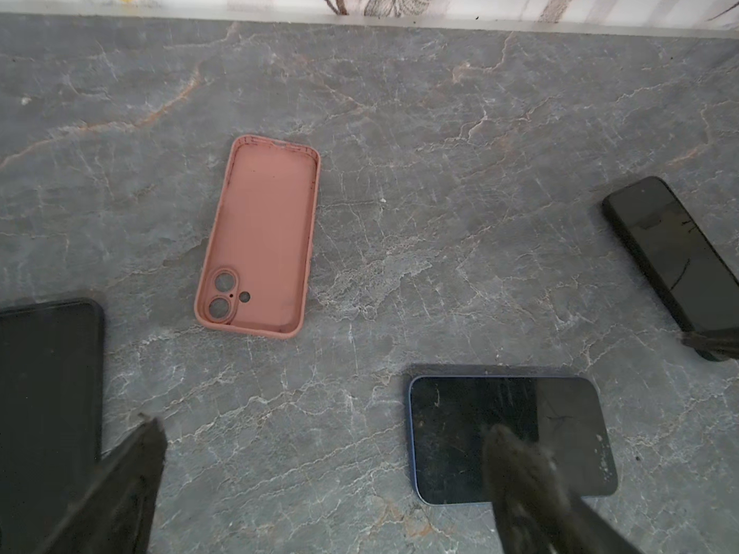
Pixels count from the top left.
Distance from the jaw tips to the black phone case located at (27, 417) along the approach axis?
0.08m
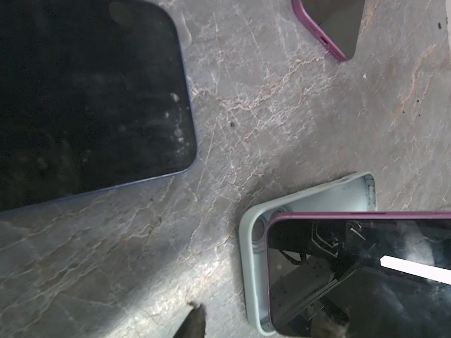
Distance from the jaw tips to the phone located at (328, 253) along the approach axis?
0.04m
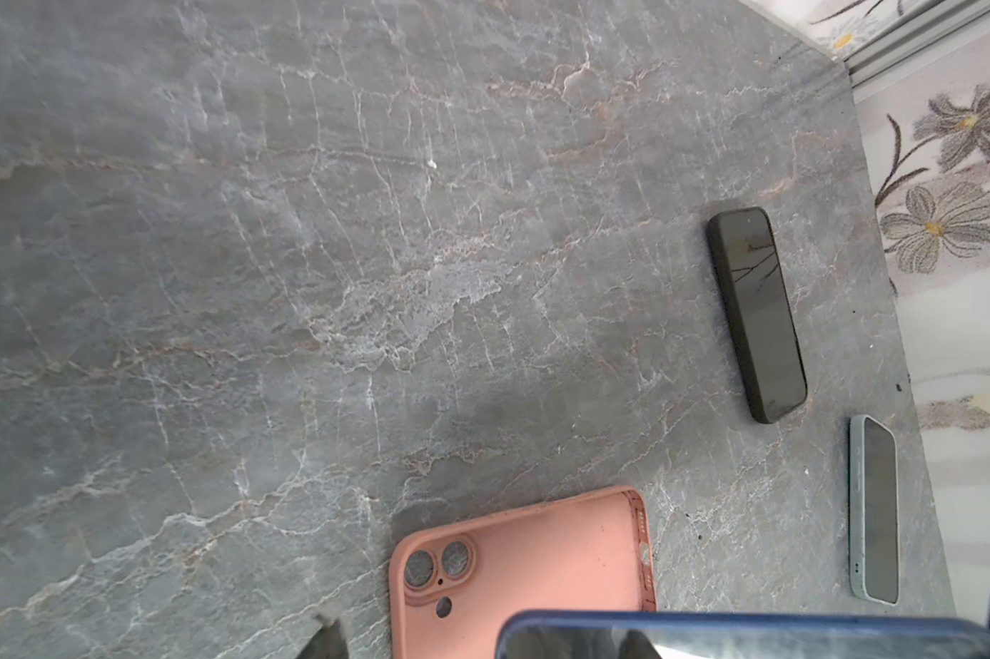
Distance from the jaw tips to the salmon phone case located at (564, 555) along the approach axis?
0.12m
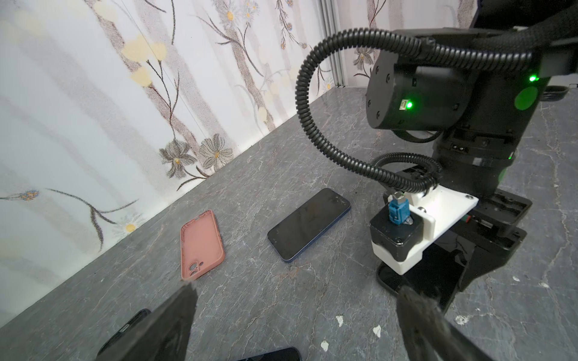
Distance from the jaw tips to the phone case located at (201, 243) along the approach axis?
0.24m
